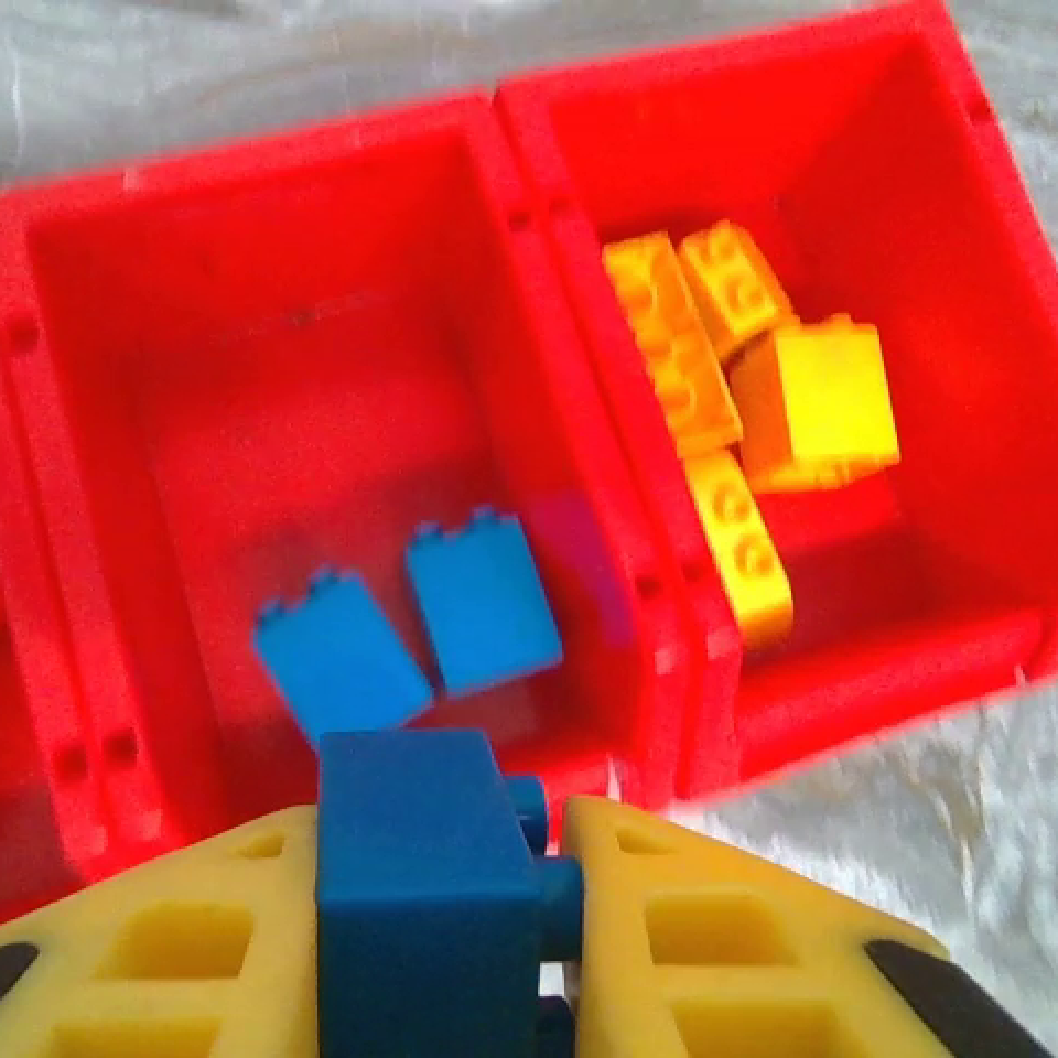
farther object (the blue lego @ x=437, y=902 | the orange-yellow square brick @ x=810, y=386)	the orange-yellow square brick
